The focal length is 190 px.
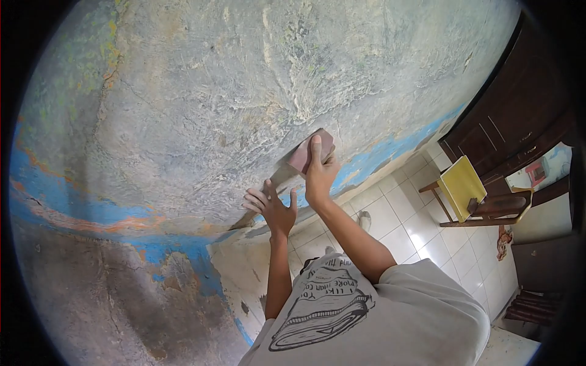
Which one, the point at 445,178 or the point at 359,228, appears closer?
the point at 359,228

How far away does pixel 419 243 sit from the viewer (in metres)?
1.408

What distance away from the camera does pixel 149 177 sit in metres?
0.220

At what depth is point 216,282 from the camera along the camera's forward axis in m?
0.591

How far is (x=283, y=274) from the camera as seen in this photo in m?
0.466

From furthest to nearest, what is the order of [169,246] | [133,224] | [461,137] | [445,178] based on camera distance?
[461,137] → [445,178] → [169,246] → [133,224]

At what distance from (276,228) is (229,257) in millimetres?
450

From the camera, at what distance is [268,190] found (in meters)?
0.480

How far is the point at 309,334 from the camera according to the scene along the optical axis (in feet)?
0.750

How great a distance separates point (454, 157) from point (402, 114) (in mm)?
1656

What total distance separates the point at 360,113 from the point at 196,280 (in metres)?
0.675

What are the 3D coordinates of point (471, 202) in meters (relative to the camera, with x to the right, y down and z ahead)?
(1.373, 0.097, 0.997)

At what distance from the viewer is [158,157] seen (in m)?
0.201

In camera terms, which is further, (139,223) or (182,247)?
(182,247)

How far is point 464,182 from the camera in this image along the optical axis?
1.027 m

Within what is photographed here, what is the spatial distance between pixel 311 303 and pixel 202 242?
494 mm

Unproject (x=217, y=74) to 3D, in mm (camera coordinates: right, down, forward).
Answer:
(-84, -122, 156)

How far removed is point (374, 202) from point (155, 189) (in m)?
1.563

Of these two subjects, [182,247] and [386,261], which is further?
[182,247]

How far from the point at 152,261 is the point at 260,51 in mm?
539

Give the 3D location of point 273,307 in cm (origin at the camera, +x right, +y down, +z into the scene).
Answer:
(-6.0, 29.7, 40.5)

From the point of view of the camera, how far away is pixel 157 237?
15.71 inches

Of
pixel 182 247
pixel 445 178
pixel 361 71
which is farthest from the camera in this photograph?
pixel 445 178
